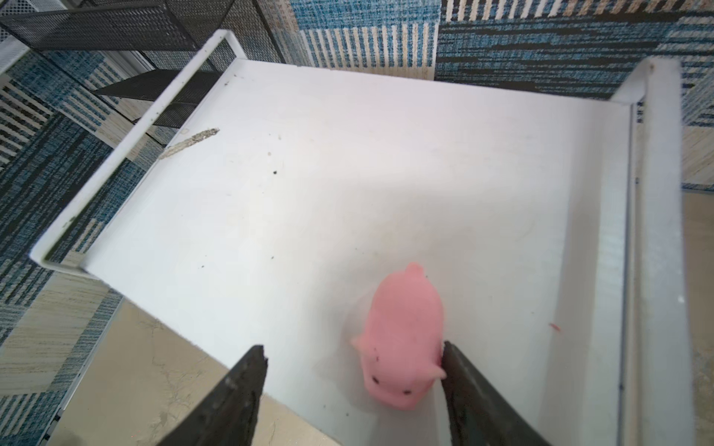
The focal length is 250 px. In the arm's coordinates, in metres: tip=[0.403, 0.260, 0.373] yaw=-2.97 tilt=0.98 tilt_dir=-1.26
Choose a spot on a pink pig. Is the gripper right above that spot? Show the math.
Pink pig: pixel (398, 346)
Spot straight below the gripper: (359, 363)
Error right in the image ≈ 0.019 m
Error up in the image ≈ 0.005 m
Image right, in the arm's axes = (cos(yaw), sin(yaw)) = (cos(-2.97), sin(-2.97)) = (-0.985, -0.171)
Image up, in the arm's axes = (-sin(yaw), cos(yaw)) = (0.171, -0.985)
Move = error right × image right + error up × image up = 0.019 × (-0.985, -0.171) + 0.005 × (0.171, -0.985) = (-0.018, -0.008) m
Goal = tip + move = (0.403, 0.260) + (-0.018, -0.008) = (0.385, 0.252) m
Distance to move = √((-0.018)² + (-0.008)²) = 0.01970 m
Lined up (within 0.02 m)? 0.01970 < 0.02, so yes
